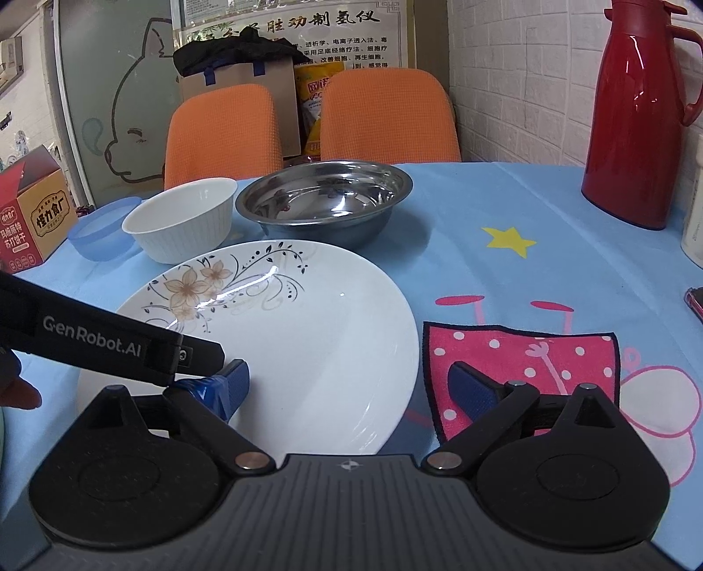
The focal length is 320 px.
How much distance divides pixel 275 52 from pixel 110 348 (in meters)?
1.135

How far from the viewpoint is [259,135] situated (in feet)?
2.460

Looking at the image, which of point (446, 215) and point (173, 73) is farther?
point (173, 73)

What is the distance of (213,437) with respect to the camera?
0.062 metres

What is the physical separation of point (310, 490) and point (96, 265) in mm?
370

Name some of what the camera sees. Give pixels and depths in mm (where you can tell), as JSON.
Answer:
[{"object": "white ribbed bowl", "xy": [180, 224], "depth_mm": 222}, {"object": "red snack box", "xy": [31, 211]}, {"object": "steel bowl", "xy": [325, 198], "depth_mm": 295}, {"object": "small blue translucent bowl", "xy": [103, 229], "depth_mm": 254}, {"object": "red thermos jug", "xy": [637, 114]}, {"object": "pink dotted cloth", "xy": [527, 369], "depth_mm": 151}]

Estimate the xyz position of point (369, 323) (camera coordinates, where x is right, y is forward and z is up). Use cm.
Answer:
(0.9, 16.9, -2.0)

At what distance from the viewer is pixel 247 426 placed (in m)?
0.139

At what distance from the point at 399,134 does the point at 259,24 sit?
2.610 feet

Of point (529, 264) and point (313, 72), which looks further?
point (313, 72)

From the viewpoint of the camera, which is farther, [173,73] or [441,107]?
[173,73]

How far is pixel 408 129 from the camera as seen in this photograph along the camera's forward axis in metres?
0.793

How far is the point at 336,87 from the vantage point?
755 millimetres

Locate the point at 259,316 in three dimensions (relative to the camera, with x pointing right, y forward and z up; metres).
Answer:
(-0.057, 0.197, -0.019)

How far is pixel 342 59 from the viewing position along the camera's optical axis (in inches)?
41.28

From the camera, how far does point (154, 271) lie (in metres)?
0.261

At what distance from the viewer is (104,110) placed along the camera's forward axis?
107.5cm

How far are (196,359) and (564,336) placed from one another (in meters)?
0.197
